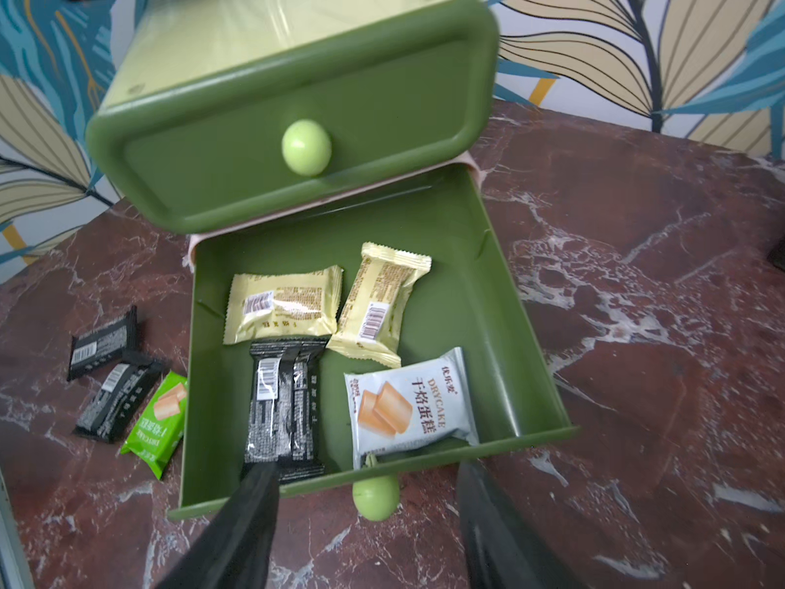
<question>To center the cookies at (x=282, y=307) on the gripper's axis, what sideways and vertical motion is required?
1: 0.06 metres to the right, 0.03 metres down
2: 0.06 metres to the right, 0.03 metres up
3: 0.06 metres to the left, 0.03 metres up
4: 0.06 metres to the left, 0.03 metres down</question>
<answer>4</answer>
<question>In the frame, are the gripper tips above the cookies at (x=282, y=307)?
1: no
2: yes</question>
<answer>1</answer>
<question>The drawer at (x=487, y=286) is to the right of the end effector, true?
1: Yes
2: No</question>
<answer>1</answer>
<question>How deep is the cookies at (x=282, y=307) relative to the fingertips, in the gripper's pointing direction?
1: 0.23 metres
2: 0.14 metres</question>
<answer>2</answer>
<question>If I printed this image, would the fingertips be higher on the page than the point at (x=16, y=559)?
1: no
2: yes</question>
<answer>2</answer>
